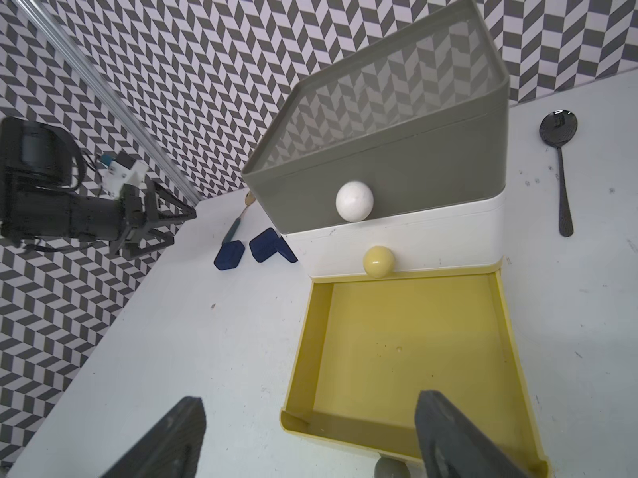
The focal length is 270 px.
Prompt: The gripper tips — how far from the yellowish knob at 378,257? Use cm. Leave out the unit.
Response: 16.8

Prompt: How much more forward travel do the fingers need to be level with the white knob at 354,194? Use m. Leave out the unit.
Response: 0.129

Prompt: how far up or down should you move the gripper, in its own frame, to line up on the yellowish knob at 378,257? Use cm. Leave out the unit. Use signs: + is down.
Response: 2.5

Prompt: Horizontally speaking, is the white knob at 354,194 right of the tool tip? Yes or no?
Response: yes

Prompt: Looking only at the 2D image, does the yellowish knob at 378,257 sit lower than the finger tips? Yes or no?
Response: no

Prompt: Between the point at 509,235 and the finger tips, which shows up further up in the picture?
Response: the point at 509,235

